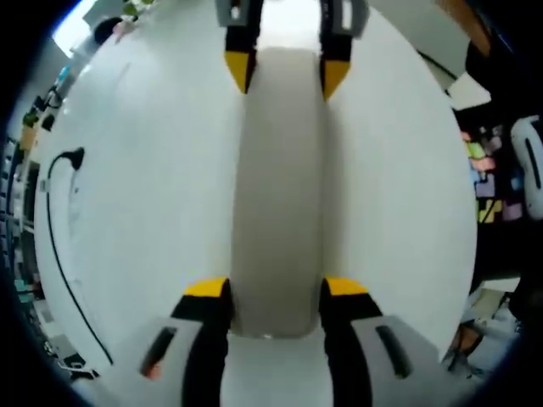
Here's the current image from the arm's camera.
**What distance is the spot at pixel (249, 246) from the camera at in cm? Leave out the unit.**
9.5

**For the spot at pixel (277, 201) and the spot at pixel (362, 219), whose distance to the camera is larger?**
spot at pixel (362, 219)

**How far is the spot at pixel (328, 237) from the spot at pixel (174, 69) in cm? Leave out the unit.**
26.7

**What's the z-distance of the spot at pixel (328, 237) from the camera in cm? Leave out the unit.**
12.7

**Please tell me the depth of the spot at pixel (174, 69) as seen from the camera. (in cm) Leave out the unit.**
15.5

